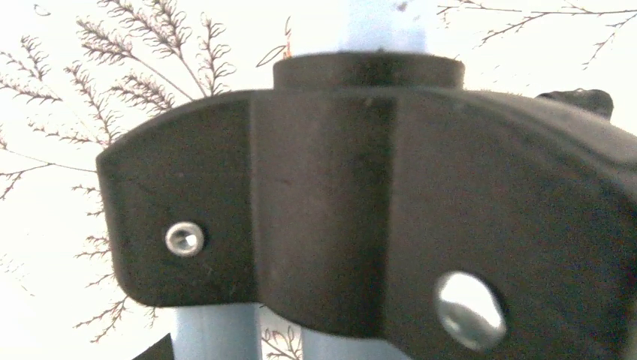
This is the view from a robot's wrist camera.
[INFO] 3D dist point (x=167, y=91) to point (x=94, y=299): 6.5 centimeters
[INFO] camera proximity point (x=559, y=95) vs point (x=204, y=220): point (x=204, y=220)
[INFO] sensor-to-point (x=596, y=37) distance: 9.1 centimeters
